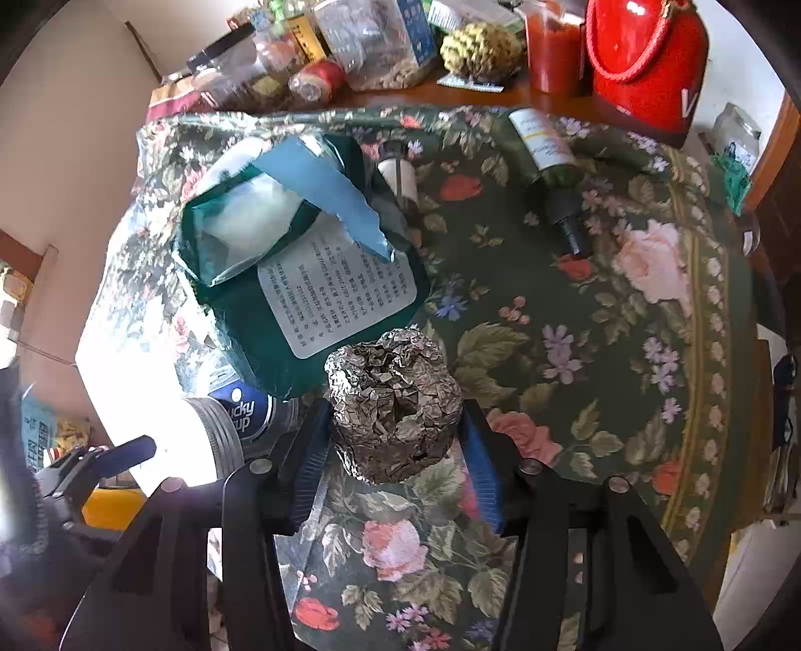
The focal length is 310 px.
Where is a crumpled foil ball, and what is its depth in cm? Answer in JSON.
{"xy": [393, 406], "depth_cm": 10.3}
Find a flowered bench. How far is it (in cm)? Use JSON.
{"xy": [601, 351], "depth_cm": 12.4}
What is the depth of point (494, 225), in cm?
16.4
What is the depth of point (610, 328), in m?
0.126
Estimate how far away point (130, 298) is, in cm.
28.2
